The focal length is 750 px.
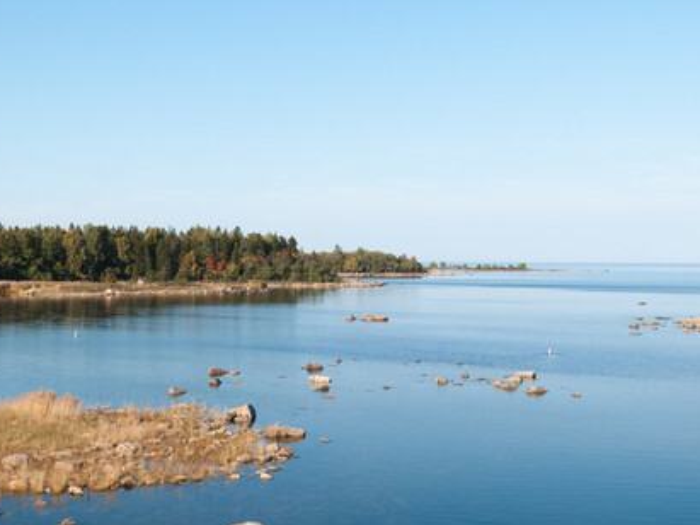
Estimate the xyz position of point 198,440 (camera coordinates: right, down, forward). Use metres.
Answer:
(-8.50, 10.02, 42.08)

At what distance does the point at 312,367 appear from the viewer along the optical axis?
75.0 metres

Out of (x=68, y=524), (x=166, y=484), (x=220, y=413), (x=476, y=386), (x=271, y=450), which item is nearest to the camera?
(x=68, y=524)

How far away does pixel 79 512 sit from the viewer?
30.7 meters

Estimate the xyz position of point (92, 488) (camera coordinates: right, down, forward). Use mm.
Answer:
(-11491, 10113, 33520)

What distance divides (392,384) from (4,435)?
3621cm

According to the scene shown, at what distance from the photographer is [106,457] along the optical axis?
37588 millimetres

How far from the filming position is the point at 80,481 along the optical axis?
33.7m

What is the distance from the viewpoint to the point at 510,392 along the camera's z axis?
64.6m

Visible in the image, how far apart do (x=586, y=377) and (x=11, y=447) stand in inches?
2138

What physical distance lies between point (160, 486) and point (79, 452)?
6.22 meters

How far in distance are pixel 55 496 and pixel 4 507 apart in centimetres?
223

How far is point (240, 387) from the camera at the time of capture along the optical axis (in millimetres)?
64104

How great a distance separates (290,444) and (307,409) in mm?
10943

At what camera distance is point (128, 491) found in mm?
33671

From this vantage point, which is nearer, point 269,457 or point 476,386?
point 269,457

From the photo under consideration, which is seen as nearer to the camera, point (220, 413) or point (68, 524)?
point (68, 524)

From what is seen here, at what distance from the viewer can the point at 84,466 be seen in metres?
35.7

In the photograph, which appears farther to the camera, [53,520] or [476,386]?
[476,386]

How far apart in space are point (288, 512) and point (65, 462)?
11244 millimetres

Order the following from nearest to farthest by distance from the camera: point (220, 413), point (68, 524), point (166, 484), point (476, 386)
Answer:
1. point (68, 524)
2. point (166, 484)
3. point (220, 413)
4. point (476, 386)

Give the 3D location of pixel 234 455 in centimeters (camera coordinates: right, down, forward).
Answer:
(-613, 1027, 3973)

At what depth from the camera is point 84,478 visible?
34024mm
